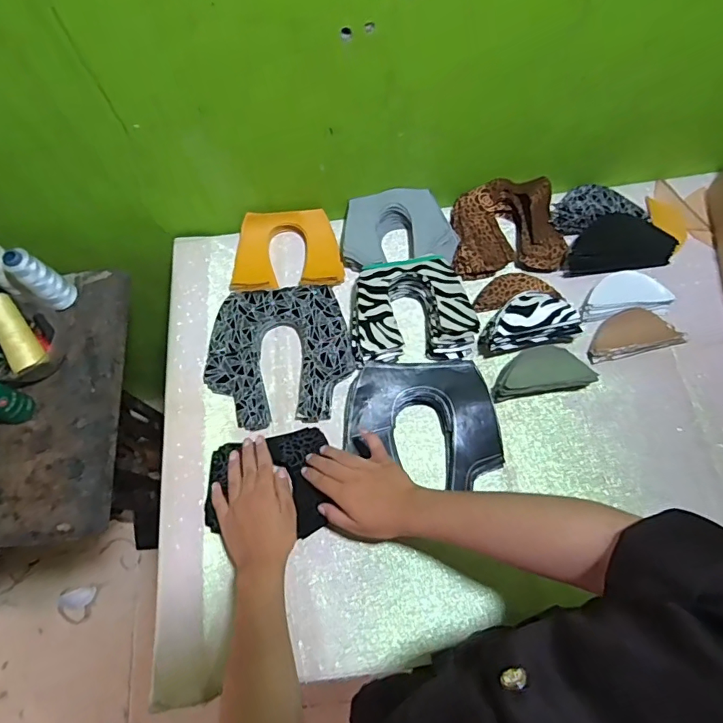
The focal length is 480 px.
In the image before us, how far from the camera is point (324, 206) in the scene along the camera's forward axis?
72.2cm

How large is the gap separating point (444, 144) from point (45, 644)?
4.817 feet

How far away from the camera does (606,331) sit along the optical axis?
671 millimetres

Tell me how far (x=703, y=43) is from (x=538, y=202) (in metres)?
0.241

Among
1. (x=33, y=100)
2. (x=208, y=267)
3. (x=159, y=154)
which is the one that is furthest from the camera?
(x=208, y=267)

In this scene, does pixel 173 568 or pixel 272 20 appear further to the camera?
pixel 173 568

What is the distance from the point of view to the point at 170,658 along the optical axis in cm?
54.2

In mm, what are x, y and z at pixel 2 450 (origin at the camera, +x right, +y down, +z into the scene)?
(-477, 117, 650)

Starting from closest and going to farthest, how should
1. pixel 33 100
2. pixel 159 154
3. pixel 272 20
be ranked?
pixel 272 20 < pixel 33 100 < pixel 159 154

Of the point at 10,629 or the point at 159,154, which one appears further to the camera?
the point at 10,629

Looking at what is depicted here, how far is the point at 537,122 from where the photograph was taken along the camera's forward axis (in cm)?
59.3

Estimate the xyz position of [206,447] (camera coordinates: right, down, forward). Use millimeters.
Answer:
(-204, 112, 640)

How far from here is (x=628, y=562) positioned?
0.329 m

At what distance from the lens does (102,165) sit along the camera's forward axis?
2.032 feet

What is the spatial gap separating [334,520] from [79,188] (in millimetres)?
553

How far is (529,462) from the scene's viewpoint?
0.608m

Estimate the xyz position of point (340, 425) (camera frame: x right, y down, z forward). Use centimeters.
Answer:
(-2.7, 8.3, 63.8)

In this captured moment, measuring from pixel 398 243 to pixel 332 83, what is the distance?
0.271m

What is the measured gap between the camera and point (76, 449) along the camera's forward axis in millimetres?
655

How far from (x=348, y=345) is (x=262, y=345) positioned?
130 mm

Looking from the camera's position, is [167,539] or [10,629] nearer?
[167,539]

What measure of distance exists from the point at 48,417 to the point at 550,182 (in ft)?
2.564

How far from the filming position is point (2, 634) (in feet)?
4.107
